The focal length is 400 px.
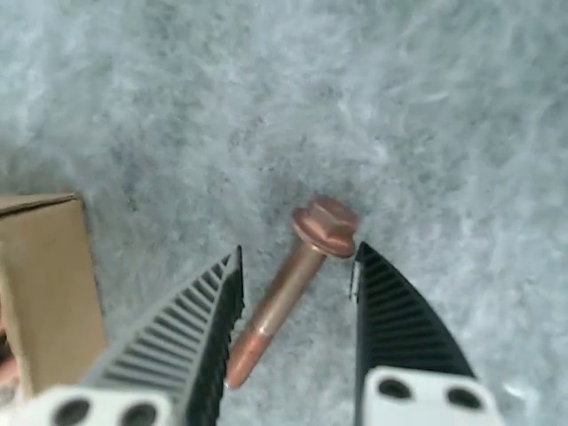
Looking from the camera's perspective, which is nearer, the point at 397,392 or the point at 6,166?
the point at 397,392

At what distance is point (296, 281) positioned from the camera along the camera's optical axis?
11.5 centimetres

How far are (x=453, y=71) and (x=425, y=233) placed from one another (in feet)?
0.14

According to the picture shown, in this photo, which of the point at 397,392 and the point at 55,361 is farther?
the point at 55,361

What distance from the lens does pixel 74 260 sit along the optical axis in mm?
128

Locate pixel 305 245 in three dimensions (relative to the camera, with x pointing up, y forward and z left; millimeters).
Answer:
(-8, 112, -6)

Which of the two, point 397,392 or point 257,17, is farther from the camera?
point 257,17

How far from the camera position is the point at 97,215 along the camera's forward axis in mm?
128

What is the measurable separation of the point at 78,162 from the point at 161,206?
0.096 feet

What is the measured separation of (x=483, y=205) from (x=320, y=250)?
0.05 m

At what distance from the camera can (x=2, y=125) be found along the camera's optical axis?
0.412 ft

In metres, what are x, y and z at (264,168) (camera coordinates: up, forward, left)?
(0.014, 0.116, 0.005)

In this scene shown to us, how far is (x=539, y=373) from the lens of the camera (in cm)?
11.8

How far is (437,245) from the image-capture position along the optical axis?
114mm

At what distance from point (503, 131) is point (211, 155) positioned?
7.9 centimetres

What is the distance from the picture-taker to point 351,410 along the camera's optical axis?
5.18 inches

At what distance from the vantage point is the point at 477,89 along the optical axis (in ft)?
0.33

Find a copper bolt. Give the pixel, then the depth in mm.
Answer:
[294,281], 115 mm
